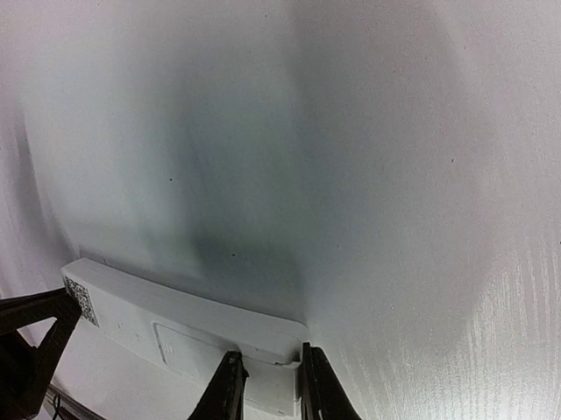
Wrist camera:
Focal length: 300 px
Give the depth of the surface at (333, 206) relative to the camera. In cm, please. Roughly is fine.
About 9 cm.
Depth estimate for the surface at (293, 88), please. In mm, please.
About 83 mm.
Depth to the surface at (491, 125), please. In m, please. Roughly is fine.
About 0.06 m.
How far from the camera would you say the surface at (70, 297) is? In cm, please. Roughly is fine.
About 14 cm.
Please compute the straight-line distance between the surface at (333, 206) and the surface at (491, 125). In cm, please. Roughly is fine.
About 5 cm.
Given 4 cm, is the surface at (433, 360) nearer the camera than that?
Nope.
